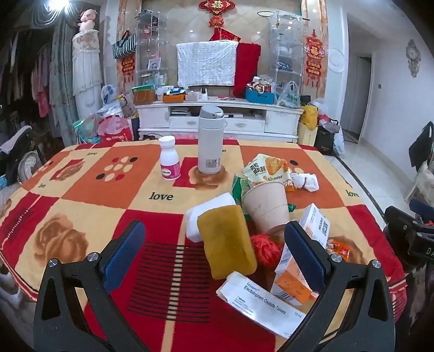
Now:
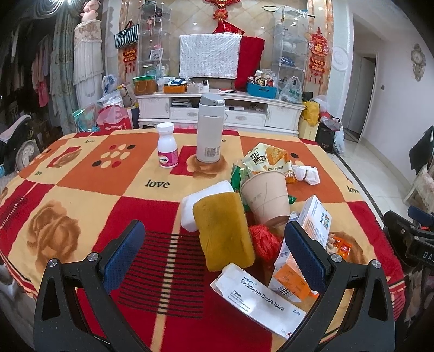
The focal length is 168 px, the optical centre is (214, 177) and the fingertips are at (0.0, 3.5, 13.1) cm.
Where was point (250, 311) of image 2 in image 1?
[253, 315]
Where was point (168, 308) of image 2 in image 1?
[176, 314]
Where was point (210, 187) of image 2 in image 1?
[213, 200]
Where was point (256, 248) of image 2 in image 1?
[258, 256]
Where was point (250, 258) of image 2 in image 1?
[252, 266]
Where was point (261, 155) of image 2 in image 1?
[261, 165]
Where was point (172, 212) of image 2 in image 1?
[177, 223]
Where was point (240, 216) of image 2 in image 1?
[242, 227]
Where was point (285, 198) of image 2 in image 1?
[285, 207]
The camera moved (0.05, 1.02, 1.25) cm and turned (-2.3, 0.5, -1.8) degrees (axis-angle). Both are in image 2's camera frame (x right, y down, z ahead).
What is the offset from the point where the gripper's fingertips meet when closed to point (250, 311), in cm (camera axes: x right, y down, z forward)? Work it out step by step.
Same point in image 1: (253, 315)
Lens distortion: too large to triangulate
Depth ~ 13.3 cm
Right of the camera ~ 3.8 cm
Down from the camera ~ 14.4 cm
Offset = (right, down, depth) - fingertips = (3.8, 14.4, 13.3) - (0.0, 3.5, 13.1) = (3.8, 10.9, 0.2) cm
Is that point where the fingertips would close? no
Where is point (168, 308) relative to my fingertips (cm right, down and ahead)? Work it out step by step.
Same point in image 1: (176, 314)
Lens distortion: too large to triangulate
Depth ~ 15.5 cm
Right of the camera ~ -5.8 cm
Down from the camera ~ 16.4 cm
Offset = (right, down, depth) - fingertips = (-5.8, 16.4, 15.5) - (0.0, 3.5, 13.1) = (-5.8, 12.9, 2.4) cm
Is that point where the fingertips would close? no
